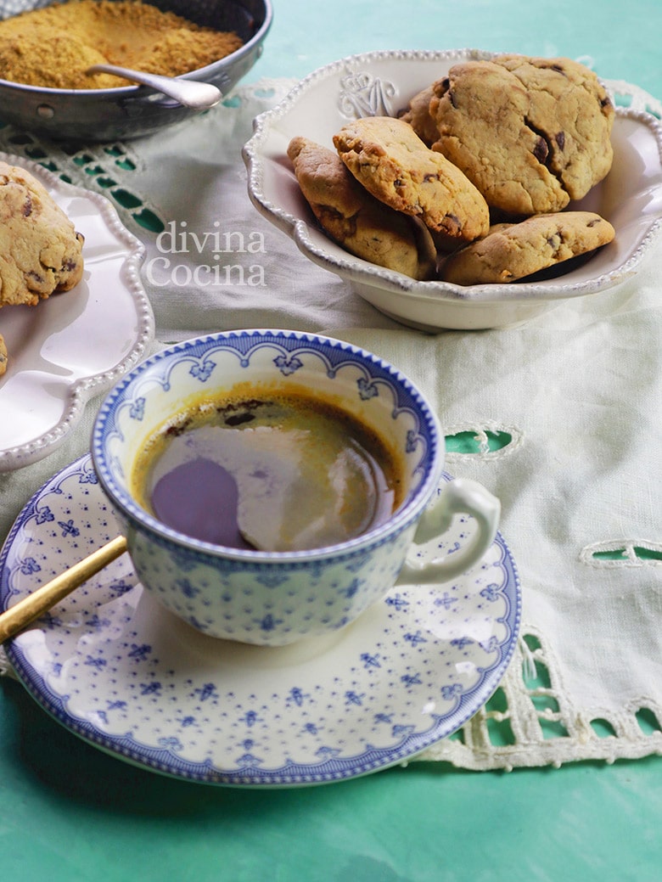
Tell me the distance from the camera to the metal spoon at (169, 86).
Roughly 22.5 in.

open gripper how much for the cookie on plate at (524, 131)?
Roughly 2.7 in.

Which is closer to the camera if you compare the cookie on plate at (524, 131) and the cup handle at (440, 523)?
The cup handle.

